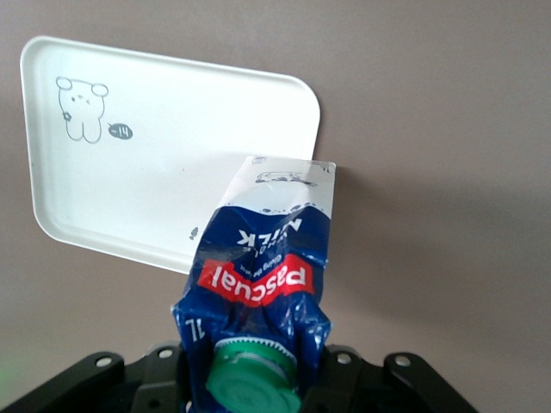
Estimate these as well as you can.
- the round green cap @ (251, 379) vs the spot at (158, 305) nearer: The round green cap @ (251, 379).
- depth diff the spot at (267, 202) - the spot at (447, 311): -17.6 centimeters.
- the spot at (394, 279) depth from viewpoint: 33.9 centimeters.
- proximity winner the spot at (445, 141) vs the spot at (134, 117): The spot at (445, 141).
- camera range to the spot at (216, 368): 10.5 centimeters.
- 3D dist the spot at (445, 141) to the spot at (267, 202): 20.8 centimeters.
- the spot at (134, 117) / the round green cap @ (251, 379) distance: 31.2 centimeters.
